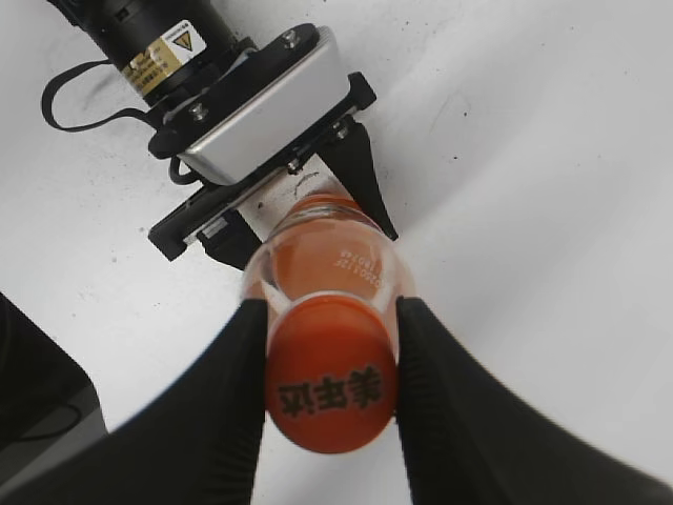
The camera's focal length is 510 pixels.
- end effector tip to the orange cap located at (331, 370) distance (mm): 17
